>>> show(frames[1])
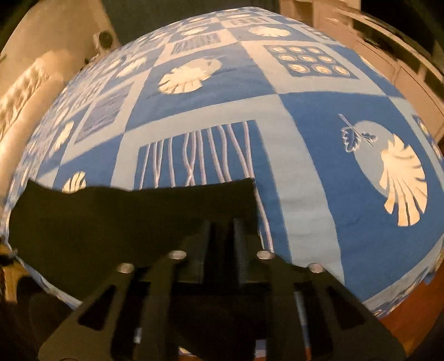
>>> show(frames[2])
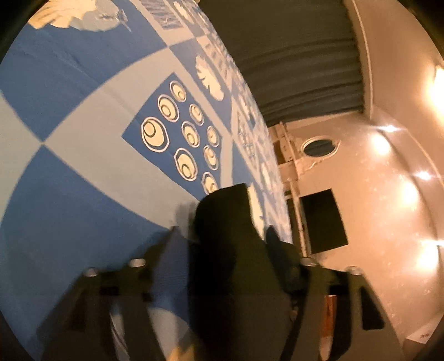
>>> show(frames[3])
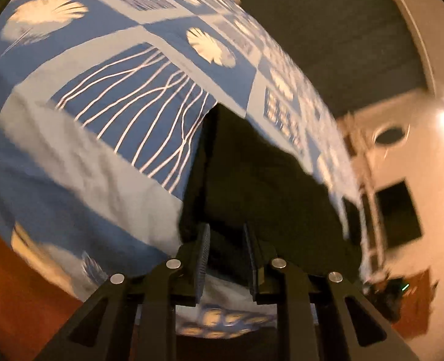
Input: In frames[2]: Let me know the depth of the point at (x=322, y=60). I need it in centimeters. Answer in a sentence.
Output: Relative to the camera, the point at (x=322, y=60) sits at a depth of 196.9 cm.
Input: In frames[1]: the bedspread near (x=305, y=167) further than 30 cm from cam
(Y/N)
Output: N
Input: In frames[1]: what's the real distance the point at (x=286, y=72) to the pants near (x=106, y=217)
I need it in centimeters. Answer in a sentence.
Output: distance from the point at (x=286, y=72) to the pants near (x=106, y=217) is roughly 29.1 cm
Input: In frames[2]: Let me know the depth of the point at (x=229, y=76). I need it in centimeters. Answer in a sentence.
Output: Looking through the camera, the point at (x=229, y=76) is about 63.6 cm away.
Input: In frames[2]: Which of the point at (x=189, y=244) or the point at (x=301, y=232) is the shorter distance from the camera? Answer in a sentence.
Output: Out of the point at (x=189, y=244) and the point at (x=301, y=232), closest to the camera is the point at (x=189, y=244).
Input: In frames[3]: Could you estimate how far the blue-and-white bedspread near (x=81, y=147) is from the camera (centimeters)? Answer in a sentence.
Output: Along the camera's viewing axis, the blue-and-white bedspread near (x=81, y=147) is 11.6 cm out.
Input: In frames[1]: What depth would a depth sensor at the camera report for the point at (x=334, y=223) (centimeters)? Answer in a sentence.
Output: The photo places the point at (x=334, y=223) at a depth of 10.8 cm.
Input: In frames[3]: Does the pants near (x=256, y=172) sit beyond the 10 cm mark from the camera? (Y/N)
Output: Y
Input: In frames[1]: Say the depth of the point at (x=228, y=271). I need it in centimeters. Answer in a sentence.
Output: The z-distance from the camera to the point at (x=228, y=271) is 9.5 cm.
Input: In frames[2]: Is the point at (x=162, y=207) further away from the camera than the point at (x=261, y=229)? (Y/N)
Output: N
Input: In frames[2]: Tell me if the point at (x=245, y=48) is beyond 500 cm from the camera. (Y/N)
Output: N
